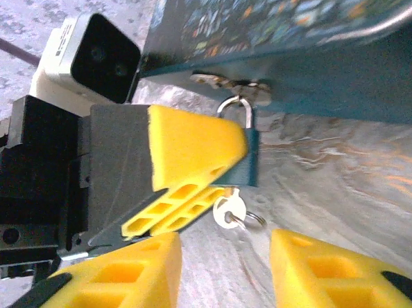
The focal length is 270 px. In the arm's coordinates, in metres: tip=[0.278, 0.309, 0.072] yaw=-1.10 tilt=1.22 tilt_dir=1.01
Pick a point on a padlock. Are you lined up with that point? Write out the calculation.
Padlock: at (250, 157)
Going straight down, the gripper lands at: (326, 252)
Offset right in the image ≈ 0.005 m (as if seen from straight overhead; perspective puts the point's pixel left of the landing spot)
Offset up in the image ≈ 0.034 m
Image right, in the arm's axes = (cos(yaw), sin(yaw)) = (cos(-1.10), sin(-1.10)) = (0.454, -0.891)
Image up, in the arm's axes = (-sin(yaw), cos(yaw)) = (0.891, 0.454)
Move = offset right · image right + offset up · image up = 0.005 · (0.454, -0.891) + 0.034 · (0.891, 0.454) = (0.033, 0.011) m
Target = tip + move = (0.278, 0.309) + (0.033, 0.011) = (0.311, 0.320) m
Length of the move = √(0.033² + 0.011²) = 0.035 m
Lined up (within 0.02 m)? 0.035 ≥ 0.02, so no
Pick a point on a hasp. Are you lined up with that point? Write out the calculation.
Hasp: at (232, 83)
Going straight down, the gripper lands at: (326, 252)
Offset right in the image ≈ 0.012 m (as if seen from straight overhead; perspective puts the point's pixel left of the landing spot)
Offset up in the image ≈ 0.063 m
Image right, in the arm's axes = (cos(yaw), sin(yaw)) = (cos(-1.10), sin(-1.10)) = (0.454, -0.891)
Image up, in the arm's axes = (-sin(yaw), cos(yaw)) = (0.891, 0.454)
Move = offset right · image right + offset up · image up = 0.012 · (0.454, -0.891) + 0.063 · (0.891, 0.454) = (0.062, 0.018) m
Target = tip + move = (0.278, 0.309) + (0.062, 0.018) = (0.340, 0.327) m
Length of the move = √(0.062² + 0.018²) = 0.065 m
Lined up (within 0.02 m)? 0.065 ≥ 0.02, so no
